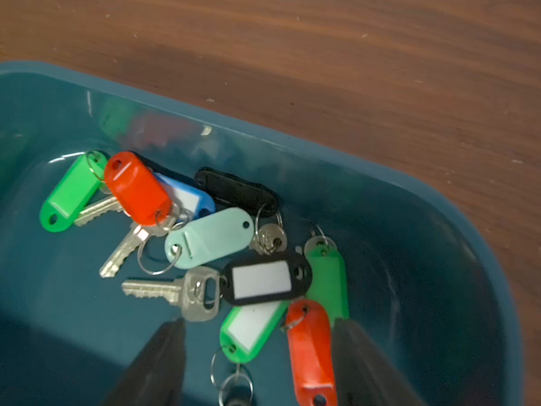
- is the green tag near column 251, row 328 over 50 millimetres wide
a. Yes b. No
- b
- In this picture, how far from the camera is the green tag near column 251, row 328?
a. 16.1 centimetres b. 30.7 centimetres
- a
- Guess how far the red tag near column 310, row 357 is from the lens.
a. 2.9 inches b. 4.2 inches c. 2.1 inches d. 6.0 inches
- d
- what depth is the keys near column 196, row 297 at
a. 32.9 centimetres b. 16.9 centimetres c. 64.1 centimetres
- b
